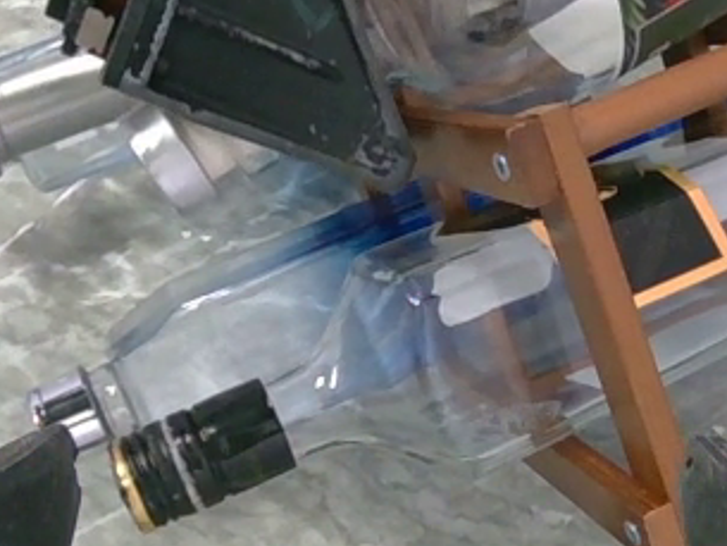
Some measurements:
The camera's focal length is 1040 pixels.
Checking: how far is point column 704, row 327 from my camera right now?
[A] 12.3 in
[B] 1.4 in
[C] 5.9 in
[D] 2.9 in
[A] 12.3 in

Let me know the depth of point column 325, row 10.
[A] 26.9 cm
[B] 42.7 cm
[A] 26.9 cm

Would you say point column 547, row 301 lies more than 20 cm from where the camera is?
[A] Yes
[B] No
[A] Yes

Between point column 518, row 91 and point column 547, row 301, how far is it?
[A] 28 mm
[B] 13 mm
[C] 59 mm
[C] 59 mm

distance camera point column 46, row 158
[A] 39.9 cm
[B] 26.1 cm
[A] 39.9 cm

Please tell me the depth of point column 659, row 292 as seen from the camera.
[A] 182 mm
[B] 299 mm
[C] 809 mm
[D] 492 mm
[B] 299 mm

